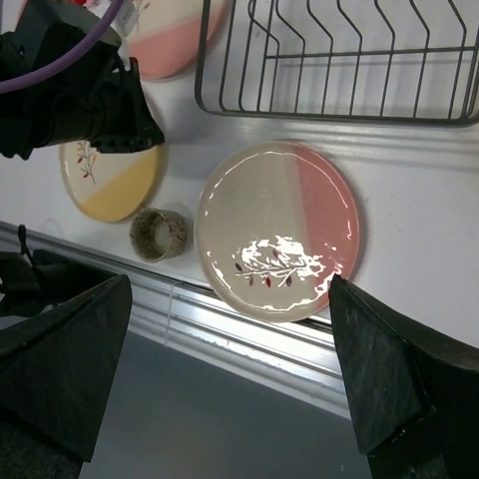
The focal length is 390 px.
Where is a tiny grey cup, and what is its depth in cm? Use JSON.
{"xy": [158, 230], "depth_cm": 54.6}
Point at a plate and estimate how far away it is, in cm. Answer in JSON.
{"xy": [277, 232], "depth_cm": 45.6}
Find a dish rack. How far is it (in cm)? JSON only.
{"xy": [397, 62], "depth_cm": 38.5}
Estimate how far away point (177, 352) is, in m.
0.55
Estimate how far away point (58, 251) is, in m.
0.66
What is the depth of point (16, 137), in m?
0.32
